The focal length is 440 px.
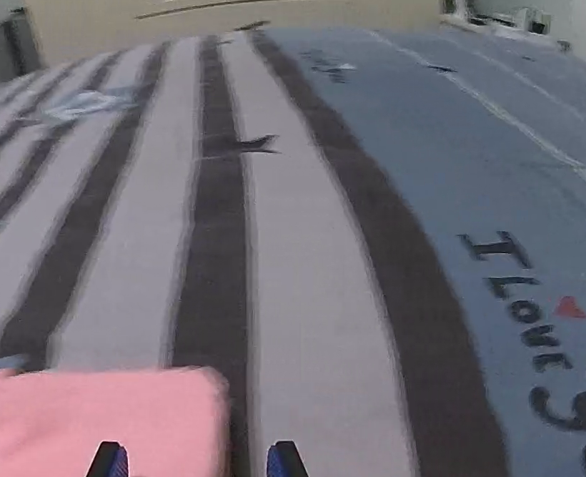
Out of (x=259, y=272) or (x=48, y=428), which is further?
(x=259, y=272)

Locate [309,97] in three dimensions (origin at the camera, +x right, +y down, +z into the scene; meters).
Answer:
(0.024, -0.164, 0.497)

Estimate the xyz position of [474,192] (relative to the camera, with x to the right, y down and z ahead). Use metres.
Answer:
(0.136, -0.039, 0.310)

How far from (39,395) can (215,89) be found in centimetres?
48.4

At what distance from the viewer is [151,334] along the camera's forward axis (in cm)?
19.9

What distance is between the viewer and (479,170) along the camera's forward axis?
0.346 meters

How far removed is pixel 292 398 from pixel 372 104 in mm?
385

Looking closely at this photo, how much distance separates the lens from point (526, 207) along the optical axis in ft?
0.973

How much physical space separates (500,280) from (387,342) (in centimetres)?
8.4

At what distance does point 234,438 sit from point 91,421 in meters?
0.056

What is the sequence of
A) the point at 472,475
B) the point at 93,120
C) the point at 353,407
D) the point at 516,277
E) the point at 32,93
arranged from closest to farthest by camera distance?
1. the point at 472,475
2. the point at 353,407
3. the point at 516,277
4. the point at 93,120
5. the point at 32,93

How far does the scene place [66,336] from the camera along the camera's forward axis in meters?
0.199

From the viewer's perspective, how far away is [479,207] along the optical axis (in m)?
0.291

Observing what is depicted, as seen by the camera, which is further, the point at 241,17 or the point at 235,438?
the point at 241,17

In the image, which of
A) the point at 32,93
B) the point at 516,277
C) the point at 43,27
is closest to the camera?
the point at 516,277

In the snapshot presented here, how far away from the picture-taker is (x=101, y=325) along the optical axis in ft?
0.672

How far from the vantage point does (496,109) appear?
49.8 centimetres

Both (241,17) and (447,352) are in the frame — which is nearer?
(447,352)

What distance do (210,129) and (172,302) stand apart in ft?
0.826

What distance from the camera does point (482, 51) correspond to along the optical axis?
83.6cm

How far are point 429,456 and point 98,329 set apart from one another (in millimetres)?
166

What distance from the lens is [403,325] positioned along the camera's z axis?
198mm

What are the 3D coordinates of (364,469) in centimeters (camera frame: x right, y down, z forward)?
(2.9, 8.1, 14.4)
